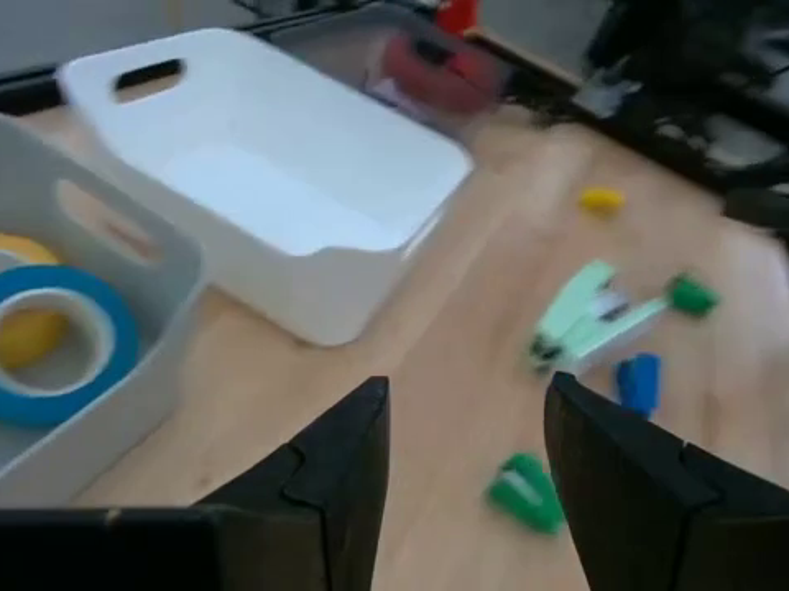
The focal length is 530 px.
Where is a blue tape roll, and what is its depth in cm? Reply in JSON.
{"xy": [33, 286], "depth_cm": 20.2}
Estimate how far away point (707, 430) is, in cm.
34.4
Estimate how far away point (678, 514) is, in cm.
6.1
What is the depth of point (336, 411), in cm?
8.8
